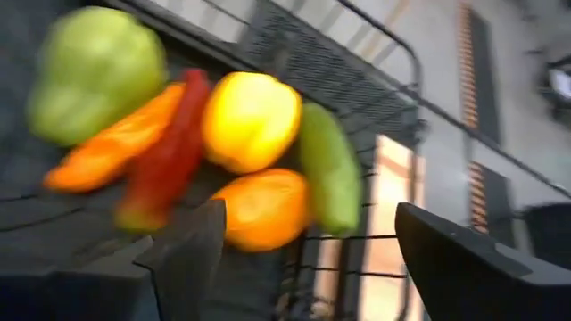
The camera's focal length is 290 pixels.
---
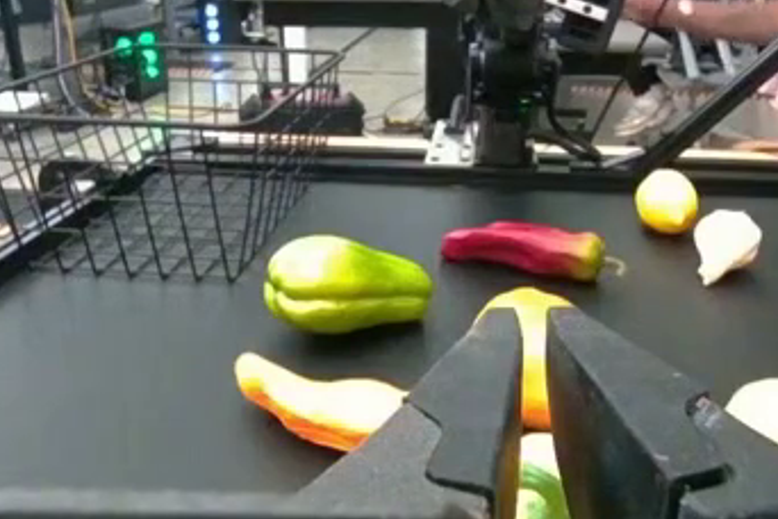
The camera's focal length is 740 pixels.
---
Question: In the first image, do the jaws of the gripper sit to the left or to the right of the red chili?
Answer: Right.

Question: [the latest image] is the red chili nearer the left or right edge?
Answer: Right.

